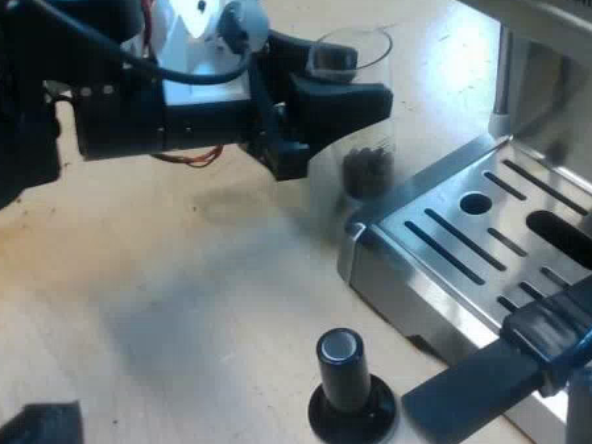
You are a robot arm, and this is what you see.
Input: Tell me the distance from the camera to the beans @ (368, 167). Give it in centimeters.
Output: Roughly 55.6 cm
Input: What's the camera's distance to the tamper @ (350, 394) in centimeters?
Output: Roughly 41.8 cm
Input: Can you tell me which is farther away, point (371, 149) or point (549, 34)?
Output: Point (371, 149)
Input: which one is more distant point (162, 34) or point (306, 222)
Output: Point (306, 222)
